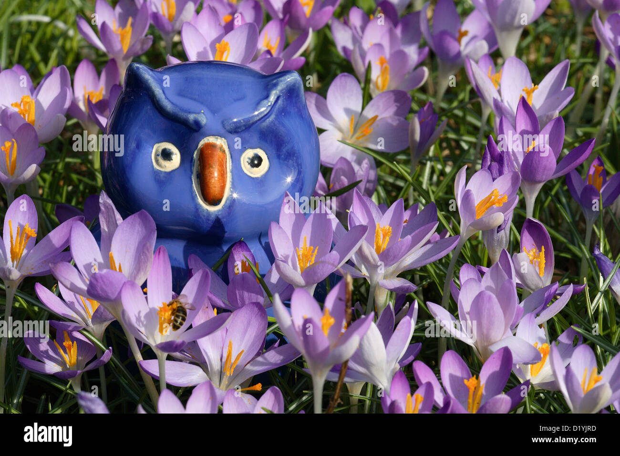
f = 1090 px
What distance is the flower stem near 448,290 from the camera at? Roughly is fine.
19 inches.
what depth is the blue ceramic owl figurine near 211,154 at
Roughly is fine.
18 inches.
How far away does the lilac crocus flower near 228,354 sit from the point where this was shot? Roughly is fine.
17 inches.
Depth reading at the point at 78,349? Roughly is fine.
19 inches.
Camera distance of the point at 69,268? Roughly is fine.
17 inches.
